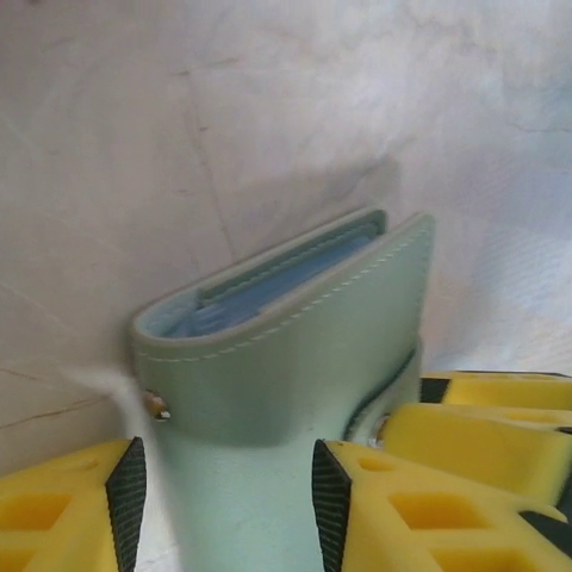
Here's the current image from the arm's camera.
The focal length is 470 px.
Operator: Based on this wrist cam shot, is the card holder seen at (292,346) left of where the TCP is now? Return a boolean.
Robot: False
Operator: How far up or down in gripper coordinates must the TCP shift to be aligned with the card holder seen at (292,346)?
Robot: 2.4 cm up
